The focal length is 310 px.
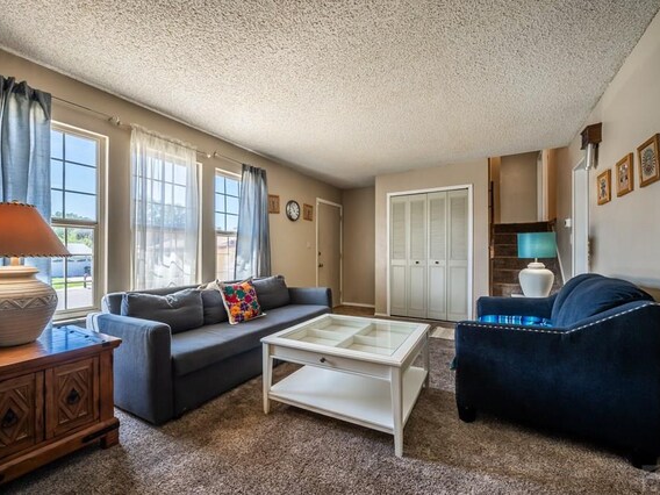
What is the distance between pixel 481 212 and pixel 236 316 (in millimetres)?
3567

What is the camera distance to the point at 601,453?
162cm

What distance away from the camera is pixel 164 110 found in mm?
2795

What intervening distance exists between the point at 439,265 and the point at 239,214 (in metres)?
3.01

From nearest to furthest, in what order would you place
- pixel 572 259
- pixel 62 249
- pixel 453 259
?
pixel 62 249 < pixel 572 259 < pixel 453 259

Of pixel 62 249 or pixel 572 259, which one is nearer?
pixel 62 249

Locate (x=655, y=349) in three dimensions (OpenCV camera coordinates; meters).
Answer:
(1.47, 0.46, 1.47)

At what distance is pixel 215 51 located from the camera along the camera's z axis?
6.43 feet

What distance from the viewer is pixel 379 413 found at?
1.73 metres

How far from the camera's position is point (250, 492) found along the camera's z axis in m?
1.32

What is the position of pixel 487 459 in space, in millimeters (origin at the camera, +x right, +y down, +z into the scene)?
(776, 1054, 1568)

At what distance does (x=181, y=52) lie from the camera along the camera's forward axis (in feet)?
6.45

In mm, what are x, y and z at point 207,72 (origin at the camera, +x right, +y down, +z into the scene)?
(-896, -1267, 2190)

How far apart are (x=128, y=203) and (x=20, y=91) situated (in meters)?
0.97

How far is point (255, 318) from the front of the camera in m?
2.89

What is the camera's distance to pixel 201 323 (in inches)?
102

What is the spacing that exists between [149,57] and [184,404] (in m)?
2.30

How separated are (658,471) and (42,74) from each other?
4.25m

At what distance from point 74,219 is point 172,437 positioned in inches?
70.2

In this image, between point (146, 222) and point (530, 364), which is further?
point (146, 222)

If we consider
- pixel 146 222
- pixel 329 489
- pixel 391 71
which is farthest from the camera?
pixel 146 222

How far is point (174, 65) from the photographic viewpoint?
210cm

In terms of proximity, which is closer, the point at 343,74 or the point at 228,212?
the point at 343,74
